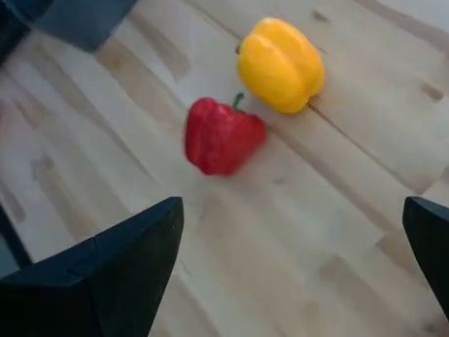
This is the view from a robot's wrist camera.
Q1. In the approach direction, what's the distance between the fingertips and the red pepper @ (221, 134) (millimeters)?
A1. 180 millimeters

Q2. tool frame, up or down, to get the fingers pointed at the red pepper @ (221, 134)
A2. down

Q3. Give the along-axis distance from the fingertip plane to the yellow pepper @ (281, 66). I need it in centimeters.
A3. 18.6 centimeters

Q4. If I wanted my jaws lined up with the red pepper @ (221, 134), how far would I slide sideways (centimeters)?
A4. left by 5.6 centimeters

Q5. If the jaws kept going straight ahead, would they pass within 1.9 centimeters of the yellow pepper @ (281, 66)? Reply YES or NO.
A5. NO

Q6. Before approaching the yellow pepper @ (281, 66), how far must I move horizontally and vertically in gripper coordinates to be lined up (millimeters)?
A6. left by 2 millimeters, up by 38 millimeters

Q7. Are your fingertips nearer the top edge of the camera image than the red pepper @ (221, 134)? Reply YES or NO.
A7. NO

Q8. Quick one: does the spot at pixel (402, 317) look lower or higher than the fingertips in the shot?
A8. lower

